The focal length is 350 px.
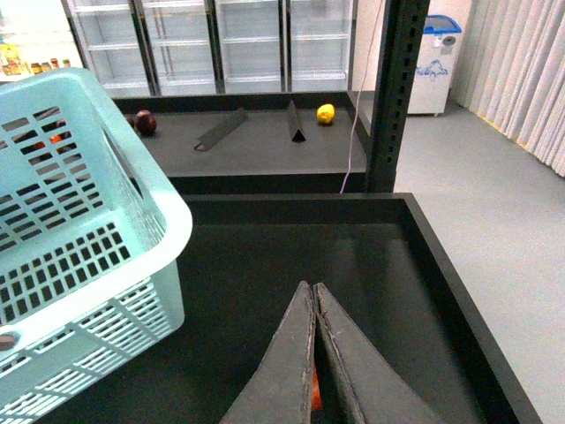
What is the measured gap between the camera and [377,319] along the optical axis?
595 millimetres

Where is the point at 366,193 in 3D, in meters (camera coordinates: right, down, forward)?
(0.190, -0.051, 0.795)

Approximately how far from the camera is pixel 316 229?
0.804 metres

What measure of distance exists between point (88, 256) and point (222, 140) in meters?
0.818

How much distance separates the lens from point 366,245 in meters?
0.756

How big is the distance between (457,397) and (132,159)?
19.98 inches

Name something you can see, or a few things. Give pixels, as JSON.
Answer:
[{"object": "dark tabletop", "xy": [291, 238]}]

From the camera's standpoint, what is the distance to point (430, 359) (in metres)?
0.528

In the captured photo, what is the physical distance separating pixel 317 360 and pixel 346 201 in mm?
708

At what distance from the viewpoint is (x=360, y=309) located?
61.4 centimetres

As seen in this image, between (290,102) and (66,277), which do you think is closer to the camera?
(66,277)

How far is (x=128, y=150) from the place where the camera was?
0.288 meters

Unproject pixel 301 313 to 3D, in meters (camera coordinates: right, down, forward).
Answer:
(0.004, 0.023, 0.083)

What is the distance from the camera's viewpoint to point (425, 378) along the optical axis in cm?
50.4

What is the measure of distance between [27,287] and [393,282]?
1.895 feet

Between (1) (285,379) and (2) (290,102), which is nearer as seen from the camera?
(1) (285,379)

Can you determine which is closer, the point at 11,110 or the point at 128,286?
the point at 128,286

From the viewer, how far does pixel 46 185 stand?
0.410 meters
